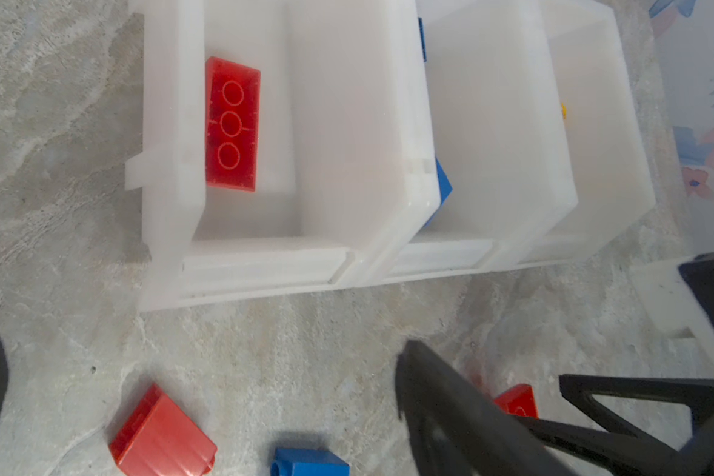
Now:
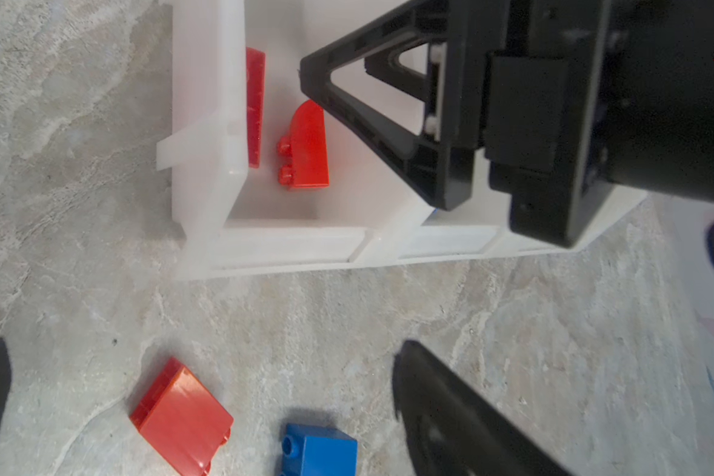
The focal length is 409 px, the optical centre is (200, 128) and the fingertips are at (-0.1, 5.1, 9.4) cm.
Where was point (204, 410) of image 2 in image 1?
[186, 439]
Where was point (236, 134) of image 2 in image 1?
[189, 158]
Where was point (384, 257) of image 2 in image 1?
[370, 276]
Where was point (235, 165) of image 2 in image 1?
[188, 192]
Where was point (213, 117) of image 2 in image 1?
[171, 139]
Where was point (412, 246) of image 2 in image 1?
[401, 264]
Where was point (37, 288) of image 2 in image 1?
[11, 317]
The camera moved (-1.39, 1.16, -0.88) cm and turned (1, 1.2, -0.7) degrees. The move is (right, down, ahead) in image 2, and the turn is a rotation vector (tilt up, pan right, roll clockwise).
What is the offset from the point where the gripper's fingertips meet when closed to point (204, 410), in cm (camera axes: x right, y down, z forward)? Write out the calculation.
Same point in image 1: (186, 439)
Lens distortion: small
With the camera's turn undone = (186, 439) rotated by (-1, -1.2, 0.7) degrees = (173, 451)
Disparity in y = 451 - 410 = 41 px
Pixels from centre = 451 - 128 = 323 px
Depth = (focal length * move down - pixels from centre * move ahead) / disparity = (409 * 1.16 - 323 * (-0.88)) / 41 = (474.44 - (-284.24)) / 41 = 758.68 / 41 = 18.5 cm
Right of the camera ~ 0.2 cm
Down from the camera ~ 11.9 cm
Offset = (right, down, depth) - fingertips = (0.2, 11.9, 18.5) - (-0.1, 5.1, 9.4) = (0.3, 6.8, 9.1) cm
Would closing now pinch that exact spot? no
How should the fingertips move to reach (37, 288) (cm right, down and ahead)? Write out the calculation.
Same point in image 1: (11, 317)
Lens distortion: small
With the camera's turn undone = (11, 317) rotated by (-1, -1.2, 0.7) degrees = (-4, 325)
Disparity in x = -4 - 37 = -41 px
Pixels from centre = -4 - 200 = -204 px
Depth = (focal length * move right - pixels from centre * move ahead) / disparity = (409 * (-1.39) - (-204) * (-0.88)) / (-41) = (-568.51 - 179.52) / (-41) = -748.03 / (-41) = 18.2 cm
Right of the camera ~ -7.3 cm
Down from the camera ~ 6.7 cm
Offset = (right, down, depth) - fingertips = (-7.3, 6.7, 18.2) - (-0.1, 5.1, 9.4) = (-7.2, 1.6, 8.8) cm
Would closing now pinch that exact spot? no
